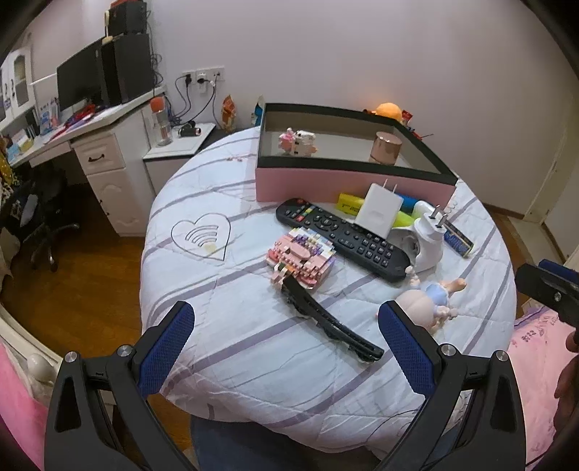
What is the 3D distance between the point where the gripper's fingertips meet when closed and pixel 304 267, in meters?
0.053

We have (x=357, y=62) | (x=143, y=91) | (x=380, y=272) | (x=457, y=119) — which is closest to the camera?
(x=380, y=272)

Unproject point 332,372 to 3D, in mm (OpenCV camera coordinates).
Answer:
(35, 98, 141)

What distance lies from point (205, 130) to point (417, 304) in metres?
1.262

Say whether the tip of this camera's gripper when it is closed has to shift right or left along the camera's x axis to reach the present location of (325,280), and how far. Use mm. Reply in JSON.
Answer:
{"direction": "right", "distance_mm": 37}

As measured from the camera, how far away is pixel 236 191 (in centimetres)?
27.3

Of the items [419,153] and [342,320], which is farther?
[419,153]

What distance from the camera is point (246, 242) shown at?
0.716 ft

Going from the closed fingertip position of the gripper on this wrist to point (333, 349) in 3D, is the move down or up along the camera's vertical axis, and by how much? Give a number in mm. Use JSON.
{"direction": "down", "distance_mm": 50}

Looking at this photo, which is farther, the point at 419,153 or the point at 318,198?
the point at 419,153

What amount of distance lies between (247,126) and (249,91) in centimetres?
22.1

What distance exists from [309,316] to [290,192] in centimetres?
14.5

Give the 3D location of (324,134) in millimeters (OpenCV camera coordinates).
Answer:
(81, -208, 410)

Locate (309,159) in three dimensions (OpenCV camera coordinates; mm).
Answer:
(27, -84, 227)

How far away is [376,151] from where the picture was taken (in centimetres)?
32.2

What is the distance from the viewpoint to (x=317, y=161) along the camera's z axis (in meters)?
0.229

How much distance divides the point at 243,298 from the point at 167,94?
138.2cm

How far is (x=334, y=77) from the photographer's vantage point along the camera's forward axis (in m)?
0.968

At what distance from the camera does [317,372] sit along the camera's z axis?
14.0cm

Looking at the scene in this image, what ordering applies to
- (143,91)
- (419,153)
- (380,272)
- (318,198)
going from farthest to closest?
(143,91), (419,153), (318,198), (380,272)

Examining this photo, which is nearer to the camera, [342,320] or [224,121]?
[342,320]

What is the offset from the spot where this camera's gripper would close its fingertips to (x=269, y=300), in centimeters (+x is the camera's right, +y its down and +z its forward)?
(-1.2, 1.6, 4.8)

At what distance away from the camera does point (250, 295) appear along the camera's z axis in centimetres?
18.0

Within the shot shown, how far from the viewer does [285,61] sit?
2.986 ft

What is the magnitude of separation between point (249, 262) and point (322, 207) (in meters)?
0.113

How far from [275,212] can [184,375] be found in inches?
7.55

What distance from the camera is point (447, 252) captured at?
0.736ft
